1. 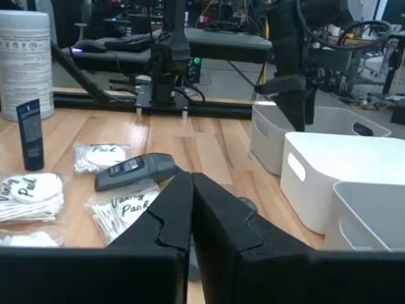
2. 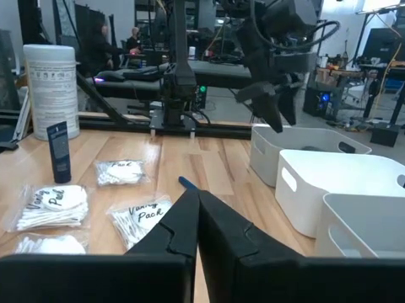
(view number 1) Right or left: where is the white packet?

left

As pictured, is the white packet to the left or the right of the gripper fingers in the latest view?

left

